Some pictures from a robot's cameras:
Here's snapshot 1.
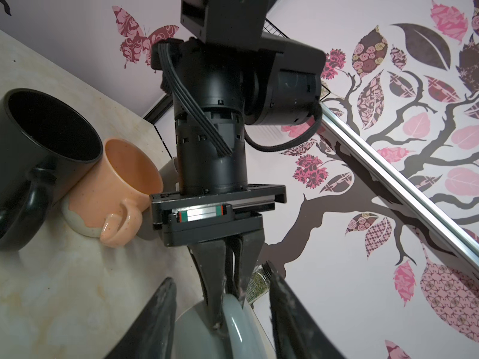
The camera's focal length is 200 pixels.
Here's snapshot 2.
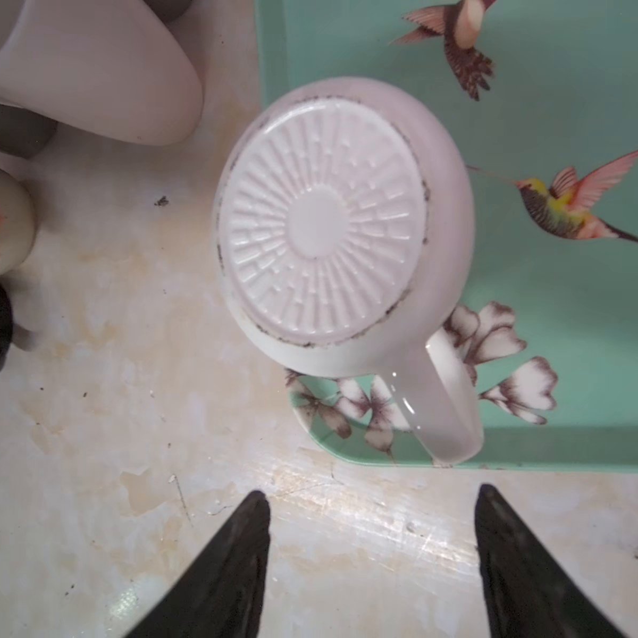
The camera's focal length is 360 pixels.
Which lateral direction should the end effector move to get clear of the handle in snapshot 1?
Right
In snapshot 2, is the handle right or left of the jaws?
Right
